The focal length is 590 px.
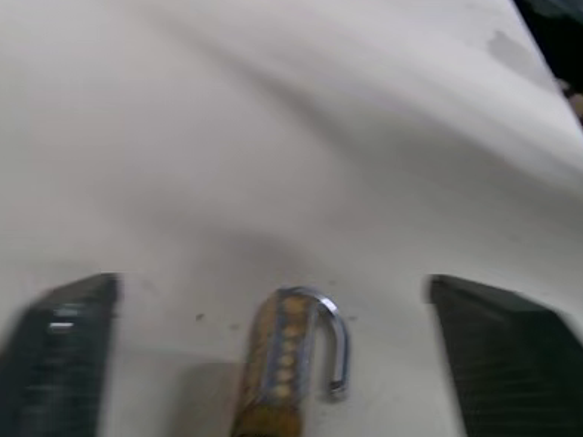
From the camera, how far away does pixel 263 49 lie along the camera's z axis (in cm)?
19.9

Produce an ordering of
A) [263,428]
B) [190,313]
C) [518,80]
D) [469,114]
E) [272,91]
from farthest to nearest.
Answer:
[518,80], [469,114], [272,91], [190,313], [263,428]

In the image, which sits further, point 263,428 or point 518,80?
point 518,80

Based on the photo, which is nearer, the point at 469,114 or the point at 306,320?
the point at 306,320

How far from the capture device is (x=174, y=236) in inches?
4.82

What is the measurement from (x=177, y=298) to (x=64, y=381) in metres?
0.04

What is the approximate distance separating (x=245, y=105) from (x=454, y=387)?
0.340ft

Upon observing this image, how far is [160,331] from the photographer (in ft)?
0.34

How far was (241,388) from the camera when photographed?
0.312 feet

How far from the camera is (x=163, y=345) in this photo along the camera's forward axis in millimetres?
103

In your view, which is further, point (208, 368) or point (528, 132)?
point (528, 132)

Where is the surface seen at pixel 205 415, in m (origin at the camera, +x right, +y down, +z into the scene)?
(-0.015, 0.035, 0.100)

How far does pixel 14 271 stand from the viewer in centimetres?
9.6

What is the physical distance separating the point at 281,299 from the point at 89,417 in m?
0.04

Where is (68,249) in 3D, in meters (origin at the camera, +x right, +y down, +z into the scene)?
(-0.042, 0.006, 0.106)

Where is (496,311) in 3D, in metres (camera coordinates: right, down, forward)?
(0.029, 0.013, 0.087)

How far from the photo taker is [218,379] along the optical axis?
106mm

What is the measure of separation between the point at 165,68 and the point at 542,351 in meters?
0.12

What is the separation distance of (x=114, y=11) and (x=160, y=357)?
0.11 meters

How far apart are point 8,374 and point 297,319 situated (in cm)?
5.2

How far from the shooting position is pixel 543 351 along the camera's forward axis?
0.248 feet

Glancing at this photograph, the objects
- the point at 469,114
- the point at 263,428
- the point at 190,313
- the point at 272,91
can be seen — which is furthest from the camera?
the point at 469,114

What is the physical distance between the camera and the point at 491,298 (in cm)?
9.2
